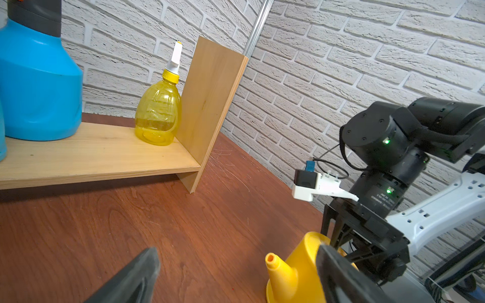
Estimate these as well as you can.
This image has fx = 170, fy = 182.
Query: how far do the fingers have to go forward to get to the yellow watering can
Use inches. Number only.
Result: 2.8
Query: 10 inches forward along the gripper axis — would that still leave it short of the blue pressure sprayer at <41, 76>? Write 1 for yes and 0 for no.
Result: 0
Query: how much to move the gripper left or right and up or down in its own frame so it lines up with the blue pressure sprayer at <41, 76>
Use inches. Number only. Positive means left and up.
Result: 9.6, 3.0
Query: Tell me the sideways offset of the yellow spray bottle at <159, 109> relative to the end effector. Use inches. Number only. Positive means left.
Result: 6.5
